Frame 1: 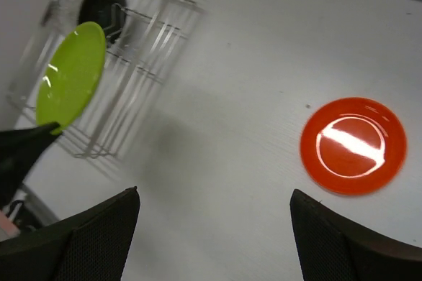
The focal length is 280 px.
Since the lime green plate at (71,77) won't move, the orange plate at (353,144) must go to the left in the image to meet it.
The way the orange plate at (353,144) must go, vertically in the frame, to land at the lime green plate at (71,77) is up.
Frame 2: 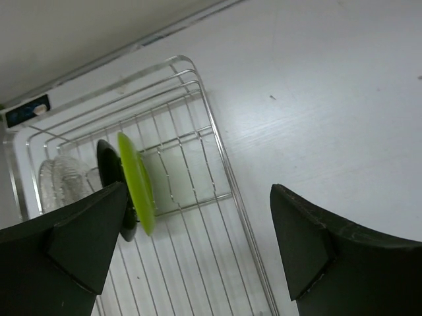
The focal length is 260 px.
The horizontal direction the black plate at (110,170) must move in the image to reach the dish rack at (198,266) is right.
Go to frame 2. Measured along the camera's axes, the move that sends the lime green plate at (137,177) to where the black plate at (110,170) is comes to 0.039 m to the left, 0.007 m up and 0.019 m forward.
